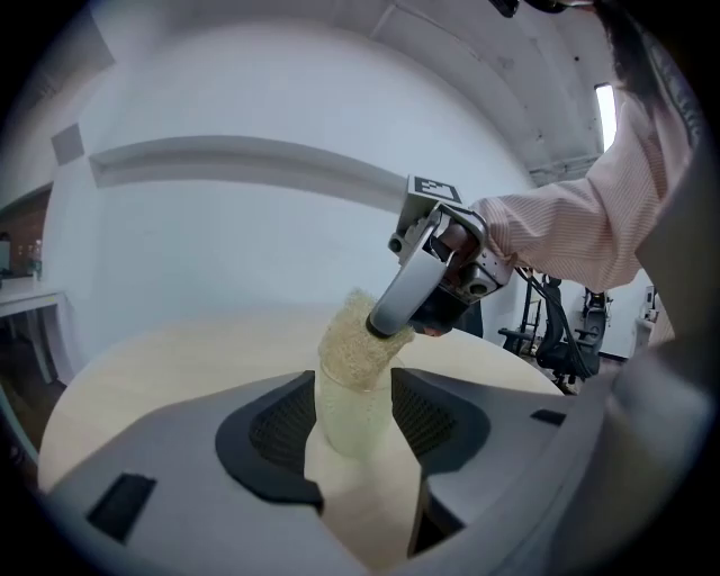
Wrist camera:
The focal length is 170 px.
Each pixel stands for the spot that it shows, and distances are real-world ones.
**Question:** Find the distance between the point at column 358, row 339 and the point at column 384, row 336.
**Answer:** 19 mm.

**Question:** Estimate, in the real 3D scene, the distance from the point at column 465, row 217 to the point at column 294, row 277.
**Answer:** 719 mm.

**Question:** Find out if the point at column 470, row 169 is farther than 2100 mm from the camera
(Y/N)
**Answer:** N.

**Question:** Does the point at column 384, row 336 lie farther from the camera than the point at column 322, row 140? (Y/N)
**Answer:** N.

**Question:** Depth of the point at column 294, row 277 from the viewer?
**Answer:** 737 mm.

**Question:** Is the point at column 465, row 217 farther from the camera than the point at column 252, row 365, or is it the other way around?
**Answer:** The point at column 252, row 365.

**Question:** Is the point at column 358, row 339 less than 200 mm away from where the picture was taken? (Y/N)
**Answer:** Y.

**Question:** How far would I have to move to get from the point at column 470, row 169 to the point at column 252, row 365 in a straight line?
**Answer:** 1660 mm.

